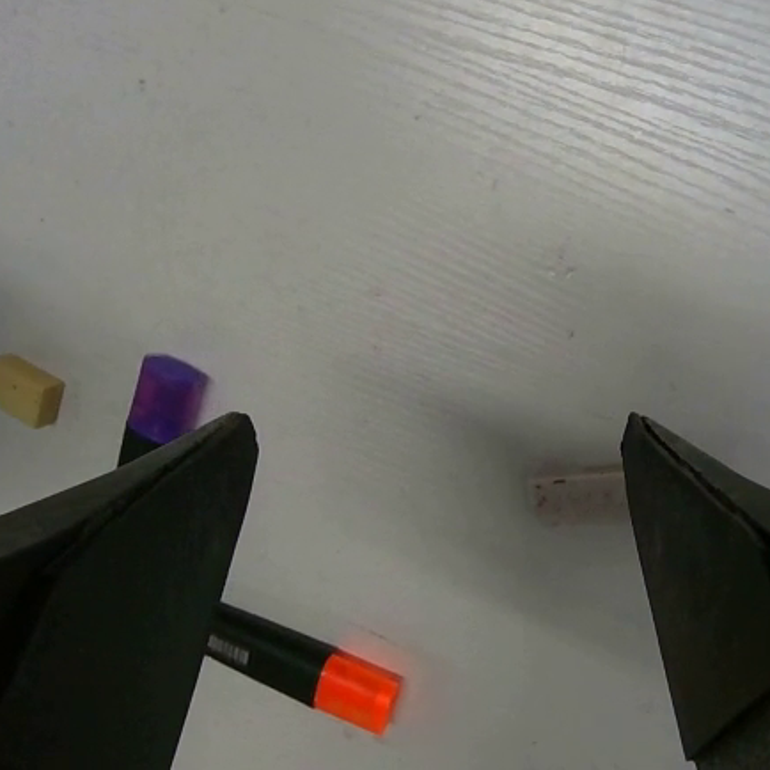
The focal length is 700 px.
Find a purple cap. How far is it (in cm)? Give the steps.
Pixel: (169, 389)
Edge pixels: (156, 440), (178, 361)
Span in the image = √((178 − 156)² + (440 − 361)²) = 82 px
True span ≈ 3.5 cm
Distance = focal length × true span ÷ span in the image = 700 × 3.5 ÷ 82 = 29.9 cm
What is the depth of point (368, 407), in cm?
28.2
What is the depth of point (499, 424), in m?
0.269
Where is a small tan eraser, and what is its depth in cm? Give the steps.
Pixel: (23, 389)
Edge pixels: (9, 413), (35, 366)
Span in the image = √((35 − 9)² + (413 − 366)²) = 54 px
True span ≈ 2.4 cm
Distance = focal length × true span ÷ span in the image = 700 × 2.4 ÷ 54 = 31.1 cm
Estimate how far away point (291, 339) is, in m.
0.285
